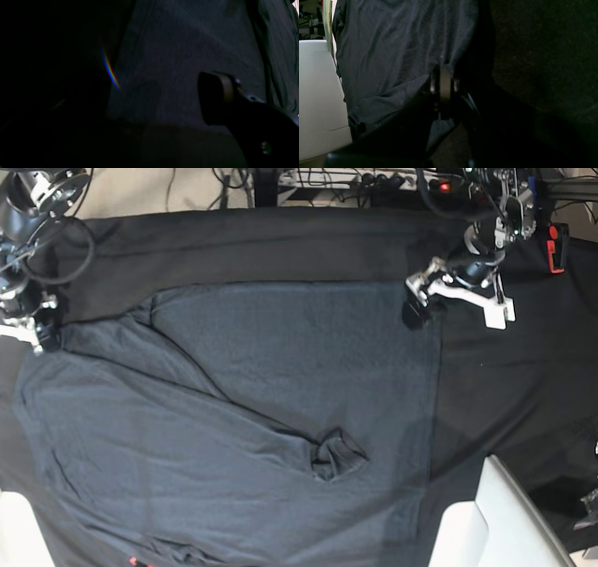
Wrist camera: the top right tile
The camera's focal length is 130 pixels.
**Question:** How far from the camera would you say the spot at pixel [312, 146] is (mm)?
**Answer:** around 544 millimetres

